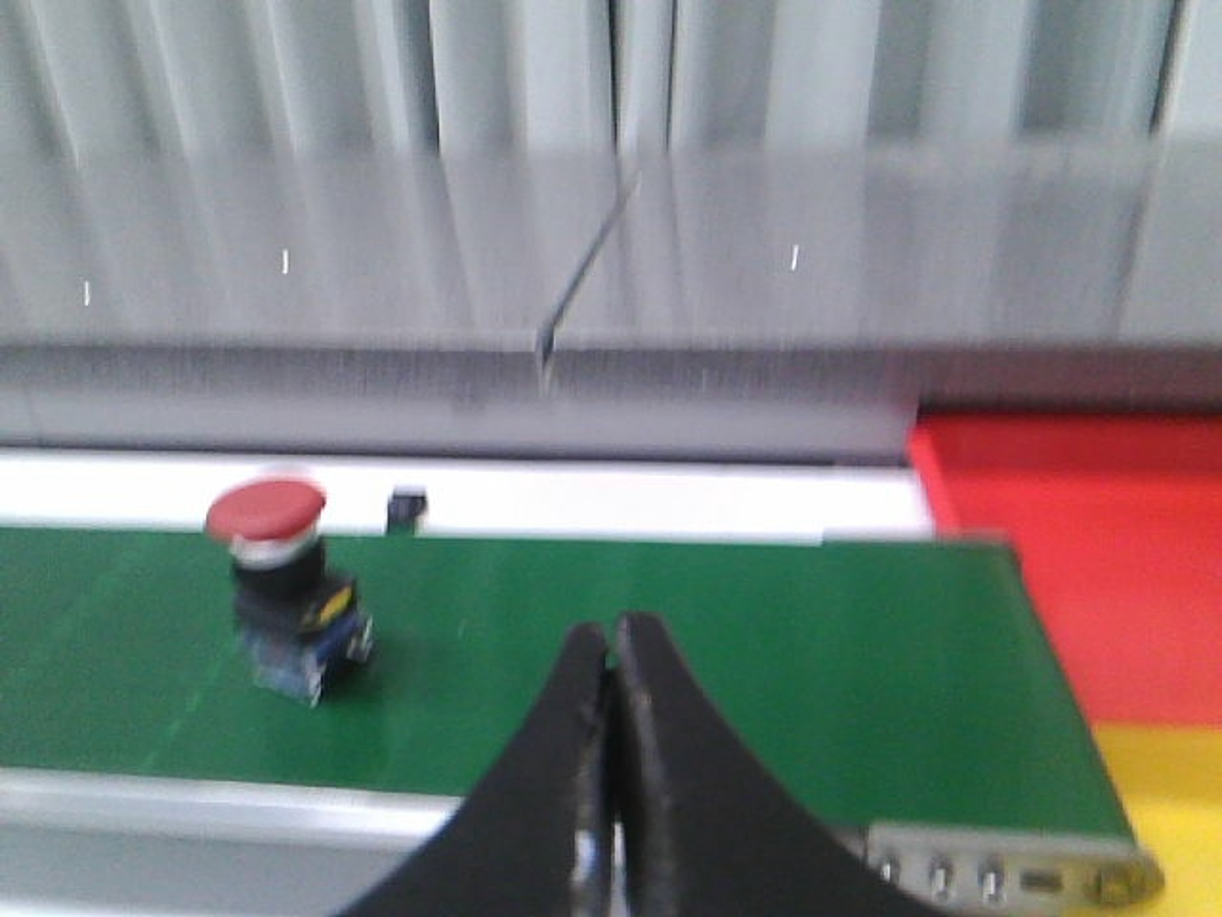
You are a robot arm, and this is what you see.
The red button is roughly 3.5 cm across.
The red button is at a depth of 31.2 cm.
